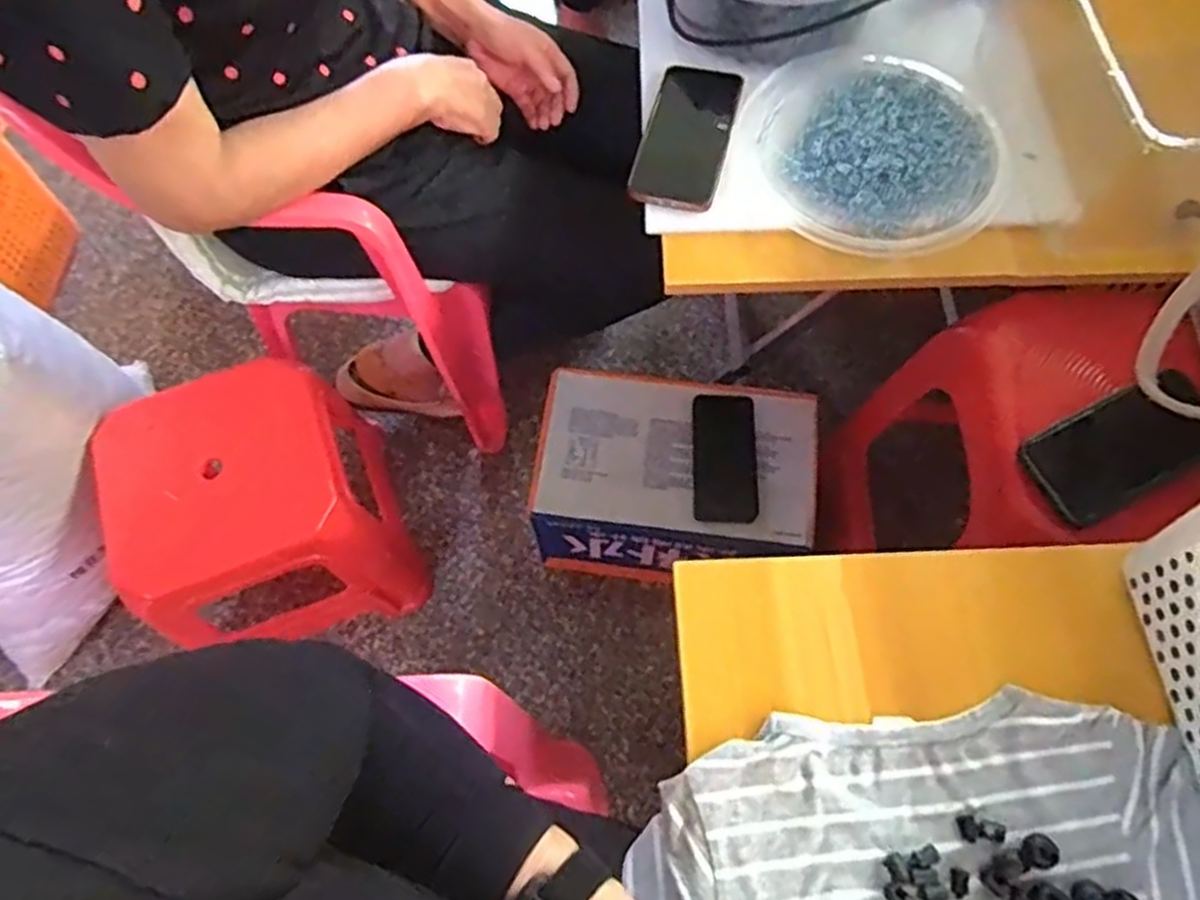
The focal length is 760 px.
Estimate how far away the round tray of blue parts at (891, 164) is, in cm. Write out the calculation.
Endpoints: (755, 151), (1006, 151)
Actual size ~ 22.5 cm
Size in pixels = 1006 - 755 = 251 px
Depth = focal length * actual size / size in pixels = 760 * 22.5 / 251 = 68.1 cm
